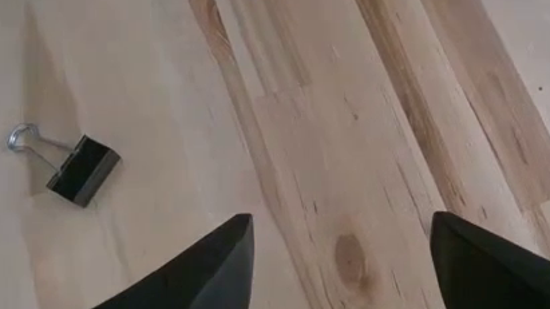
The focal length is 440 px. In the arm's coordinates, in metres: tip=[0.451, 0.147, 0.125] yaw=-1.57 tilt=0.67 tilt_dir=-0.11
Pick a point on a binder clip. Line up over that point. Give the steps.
Binder clip: pixel (90, 162)
Going straight down, the gripper lands at: (306, 259)
Offset right in the image: about -0.112 m
Offset up in the image: about 0.047 m
Image right, in the arm's axes = (cos(yaw), sin(yaw)) = (cos(-1.57), sin(-1.57)) = (0.001, -1.000)
Image up, in the arm's axes = (-sin(yaw), cos(yaw)) = (1.000, 0.001)
Move = offset right * image right + offset up * image up = -0.112 * (0.001, -1.000) + 0.047 * (1.000, 0.001) = (0.047, 0.112) m
Goal = tip + move = (0.451, 0.147) + (0.047, 0.112) = (0.498, 0.259) m
Distance to move = sqrt(0.047^2 + 0.112^2) = 0.121 m
Lined up before the move (within 0.02 m)? 0.121 >= 0.02, so no
